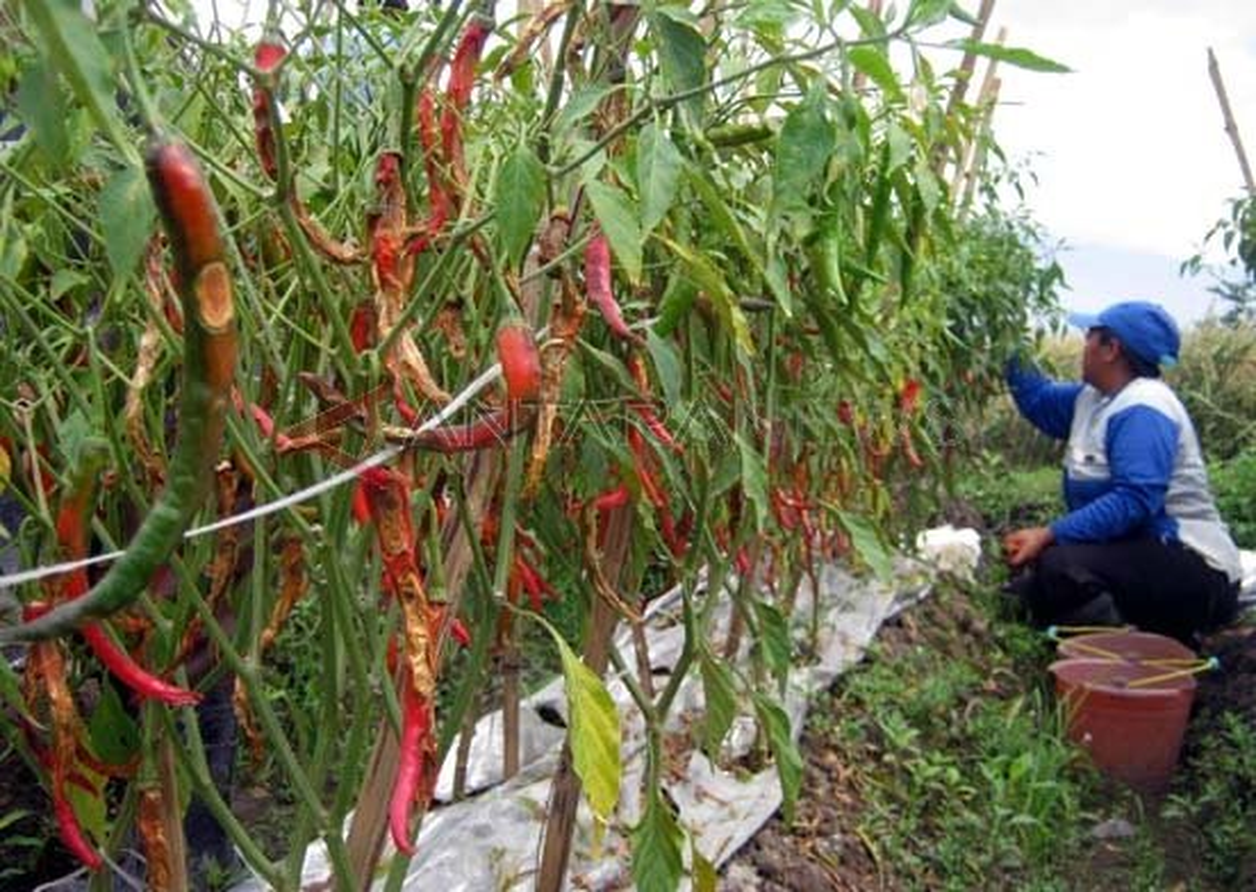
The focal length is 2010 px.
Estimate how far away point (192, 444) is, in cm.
167.7
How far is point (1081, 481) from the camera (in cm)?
549.6
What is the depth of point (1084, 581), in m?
5.18
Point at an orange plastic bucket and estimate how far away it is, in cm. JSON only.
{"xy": [1125, 717], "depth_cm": 444.4}
